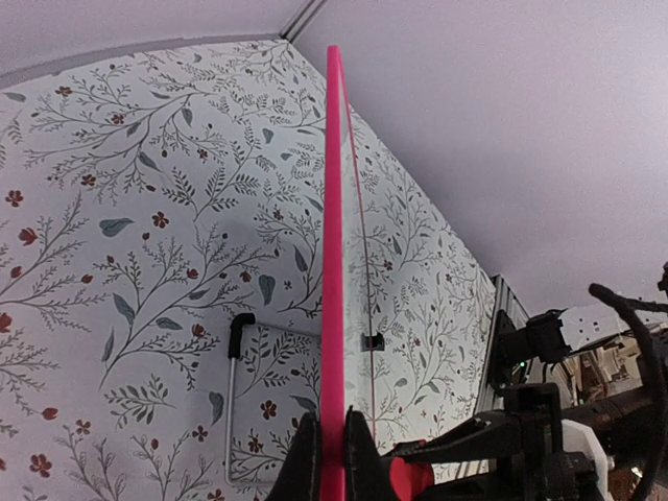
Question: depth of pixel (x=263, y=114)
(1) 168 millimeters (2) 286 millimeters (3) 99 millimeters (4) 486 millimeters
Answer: (4) 486 millimeters

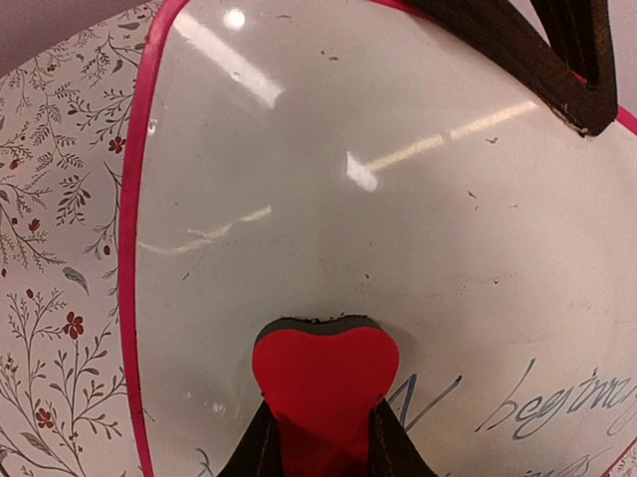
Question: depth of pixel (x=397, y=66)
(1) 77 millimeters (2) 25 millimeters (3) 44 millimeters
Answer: (1) 77 millimeters

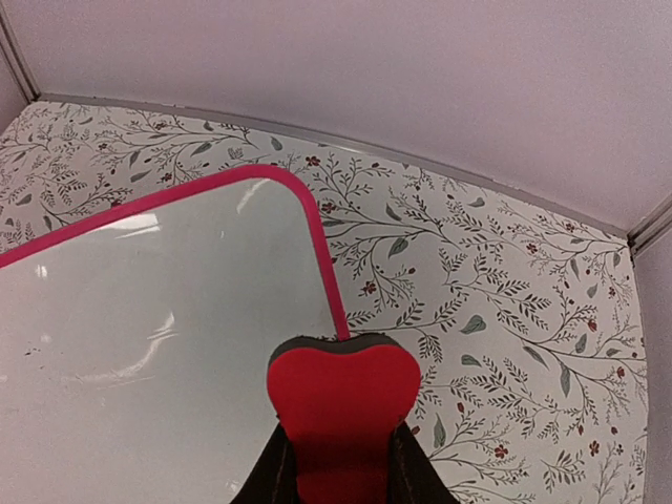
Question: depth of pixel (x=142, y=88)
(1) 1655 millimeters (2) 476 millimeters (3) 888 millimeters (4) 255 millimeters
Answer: (2) 476 millimeters

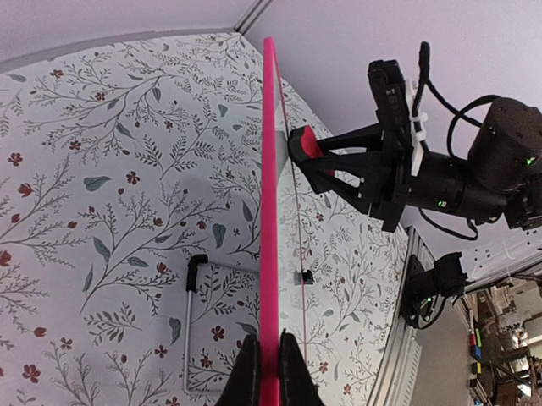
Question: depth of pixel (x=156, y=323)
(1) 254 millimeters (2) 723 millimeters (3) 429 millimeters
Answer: (1) 254 millimeters

